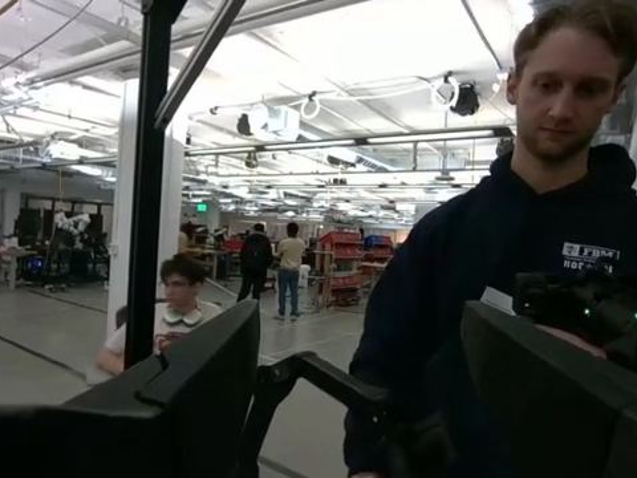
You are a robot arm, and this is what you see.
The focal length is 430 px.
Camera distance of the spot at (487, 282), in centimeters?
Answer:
57.5cm, roughly.
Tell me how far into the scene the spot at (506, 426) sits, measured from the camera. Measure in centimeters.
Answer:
About 8.4cm from the camera.
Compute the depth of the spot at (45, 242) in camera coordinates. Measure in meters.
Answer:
Estimated at 5.327m.
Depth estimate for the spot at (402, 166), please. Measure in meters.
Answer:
Depth: 5.450m.
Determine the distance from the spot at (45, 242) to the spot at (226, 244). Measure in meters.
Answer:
About 2.217m.
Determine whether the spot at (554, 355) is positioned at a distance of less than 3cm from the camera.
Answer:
No
